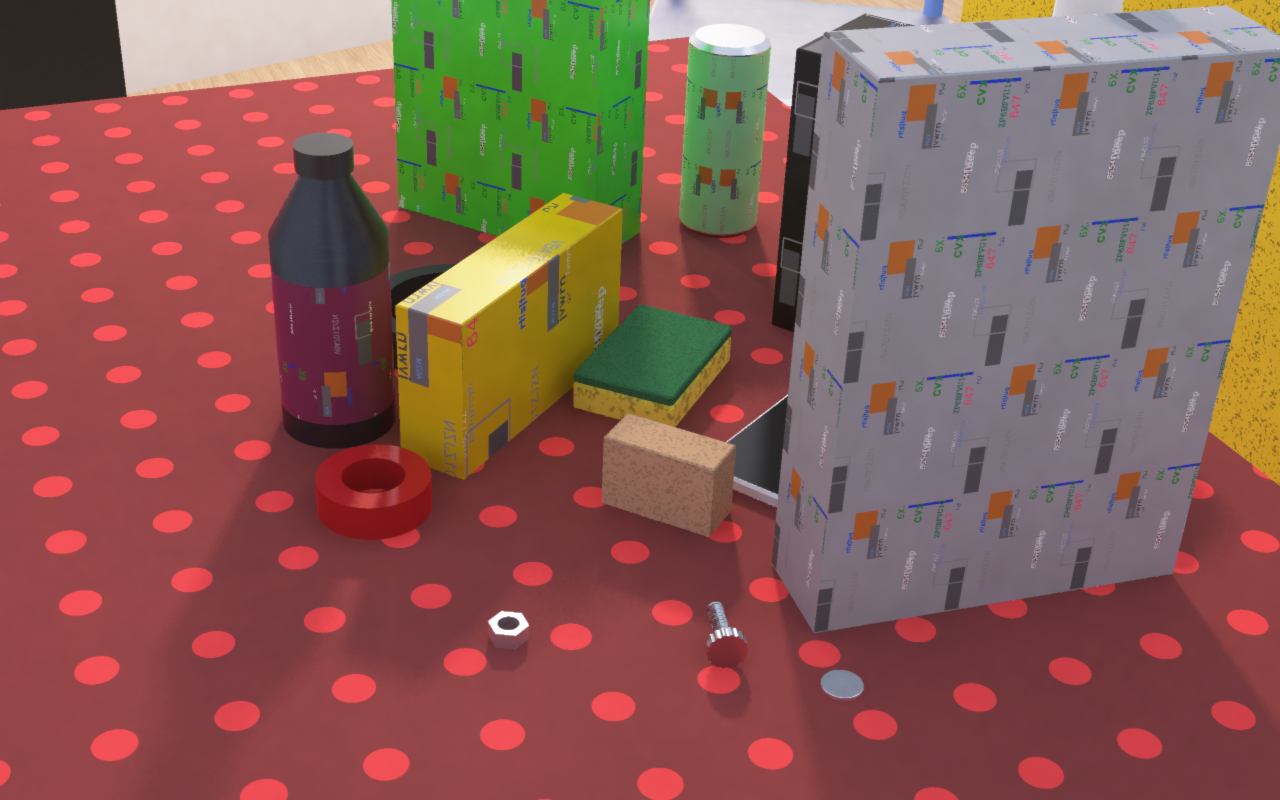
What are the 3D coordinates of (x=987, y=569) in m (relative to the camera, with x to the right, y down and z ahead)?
(0.164, 0.080, 0.810)

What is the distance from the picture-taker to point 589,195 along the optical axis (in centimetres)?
109.2

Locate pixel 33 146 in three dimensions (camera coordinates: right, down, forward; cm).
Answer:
(-44.0, -18.4, 124.4)

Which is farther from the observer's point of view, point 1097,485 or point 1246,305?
point 1246,305

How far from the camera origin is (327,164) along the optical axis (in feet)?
2.79

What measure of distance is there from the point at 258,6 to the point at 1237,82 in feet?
9.85

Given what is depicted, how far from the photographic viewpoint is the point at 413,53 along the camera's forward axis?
1.11 meters

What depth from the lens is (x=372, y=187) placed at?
1.21m

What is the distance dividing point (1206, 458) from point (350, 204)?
48.3cm

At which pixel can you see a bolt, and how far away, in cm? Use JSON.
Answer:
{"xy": [724, 640], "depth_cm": 76.7}

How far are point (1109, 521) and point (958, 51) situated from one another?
0.26 metres

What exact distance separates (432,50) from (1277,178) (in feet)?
2.08

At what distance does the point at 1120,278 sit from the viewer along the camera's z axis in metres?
0.74

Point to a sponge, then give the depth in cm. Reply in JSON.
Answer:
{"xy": [652, 366], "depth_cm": 95.8}

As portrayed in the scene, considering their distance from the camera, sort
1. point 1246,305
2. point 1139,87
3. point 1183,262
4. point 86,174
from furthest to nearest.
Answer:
point 1246,305 → point 86,174 → point 1183,262 → point 1139,87

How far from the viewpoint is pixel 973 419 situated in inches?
29.91

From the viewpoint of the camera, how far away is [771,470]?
0.90 metres

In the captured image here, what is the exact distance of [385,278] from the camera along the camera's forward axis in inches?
35.04

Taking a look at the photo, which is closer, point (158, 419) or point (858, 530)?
point (858, 530)
